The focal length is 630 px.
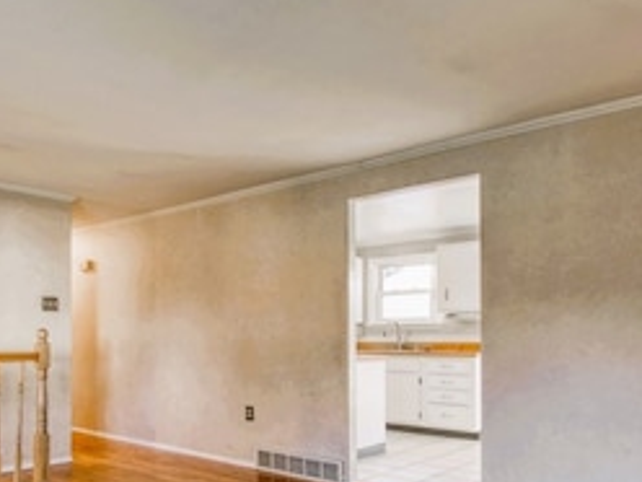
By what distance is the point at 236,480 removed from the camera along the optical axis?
4.55 meters

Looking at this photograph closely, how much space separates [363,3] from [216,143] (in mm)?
1788

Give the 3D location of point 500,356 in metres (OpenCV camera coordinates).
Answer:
(1.02, 0.74, 4.01)

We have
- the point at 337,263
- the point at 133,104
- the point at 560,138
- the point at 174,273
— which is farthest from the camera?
the point at 174,273

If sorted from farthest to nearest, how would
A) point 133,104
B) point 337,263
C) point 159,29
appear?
point 337,263
point 133,104
point 159,29

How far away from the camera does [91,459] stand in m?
5.04

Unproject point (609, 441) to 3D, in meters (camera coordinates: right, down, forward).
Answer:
(1.50, 1.13, 3.63)

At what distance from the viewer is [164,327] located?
593 centimetres

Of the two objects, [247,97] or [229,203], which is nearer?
[247,97]

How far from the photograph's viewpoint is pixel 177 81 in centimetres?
316

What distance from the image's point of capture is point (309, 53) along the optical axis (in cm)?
298

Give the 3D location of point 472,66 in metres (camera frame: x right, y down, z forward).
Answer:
(0.62, -0.75, 3.25)

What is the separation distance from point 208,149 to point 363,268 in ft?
15.1

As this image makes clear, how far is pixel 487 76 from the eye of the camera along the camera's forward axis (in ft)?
11.1

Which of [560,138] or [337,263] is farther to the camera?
[337,263]

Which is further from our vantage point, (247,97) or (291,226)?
(291,226)

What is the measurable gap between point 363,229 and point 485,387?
3.86 meters

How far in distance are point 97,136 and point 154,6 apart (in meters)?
1.60

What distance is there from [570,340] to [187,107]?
8.18 ft

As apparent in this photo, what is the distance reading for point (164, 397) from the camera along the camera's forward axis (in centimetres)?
579

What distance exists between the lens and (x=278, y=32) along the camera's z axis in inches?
109

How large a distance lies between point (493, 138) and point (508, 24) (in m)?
1.43

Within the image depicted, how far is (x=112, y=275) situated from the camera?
256 inches
